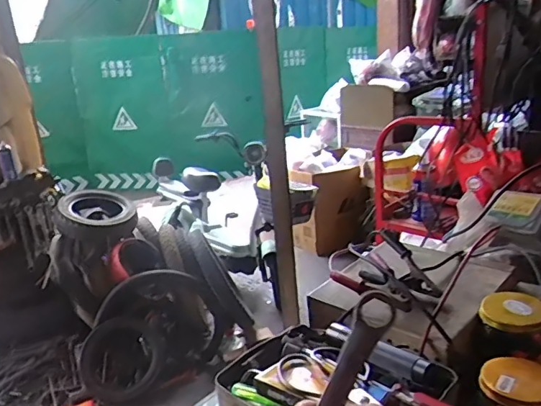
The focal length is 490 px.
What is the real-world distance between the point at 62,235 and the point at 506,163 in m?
1.954

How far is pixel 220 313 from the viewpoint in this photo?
2.699 metres

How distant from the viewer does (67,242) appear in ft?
7.795

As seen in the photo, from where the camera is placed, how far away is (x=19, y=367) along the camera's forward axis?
2254mm

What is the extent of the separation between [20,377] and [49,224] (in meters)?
0.739

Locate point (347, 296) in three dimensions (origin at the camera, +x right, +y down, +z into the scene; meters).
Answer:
(0.119, 0.145, 0.769)

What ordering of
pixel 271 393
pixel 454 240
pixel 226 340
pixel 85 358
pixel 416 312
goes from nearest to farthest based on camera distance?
pixel 271 393
pixel 416 312
pixel 454 240
pixel 85 358
pixel 226 340

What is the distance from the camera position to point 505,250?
3.230 feet

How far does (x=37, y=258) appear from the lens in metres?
2.443

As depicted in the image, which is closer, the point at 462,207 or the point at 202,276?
the point at 462,207

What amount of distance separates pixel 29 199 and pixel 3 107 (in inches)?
19.77

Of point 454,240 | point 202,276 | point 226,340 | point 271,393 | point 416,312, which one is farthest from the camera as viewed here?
point 226,340

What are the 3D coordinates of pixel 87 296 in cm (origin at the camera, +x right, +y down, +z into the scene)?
(-84.6, 43.0, 226.8)

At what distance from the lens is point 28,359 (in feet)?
7.567

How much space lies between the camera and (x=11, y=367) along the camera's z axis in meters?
2.244

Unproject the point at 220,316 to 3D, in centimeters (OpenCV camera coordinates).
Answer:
(-27.7, 62.6, 272.2)

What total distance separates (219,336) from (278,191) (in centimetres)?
219.2

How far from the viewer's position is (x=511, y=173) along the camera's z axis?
1331 millimetres

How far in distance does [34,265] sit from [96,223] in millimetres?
359

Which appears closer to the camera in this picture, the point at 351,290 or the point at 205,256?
the point at 351,290

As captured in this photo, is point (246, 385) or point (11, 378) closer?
point (246, 385)

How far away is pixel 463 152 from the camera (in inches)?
50.36

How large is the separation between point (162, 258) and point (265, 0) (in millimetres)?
1981
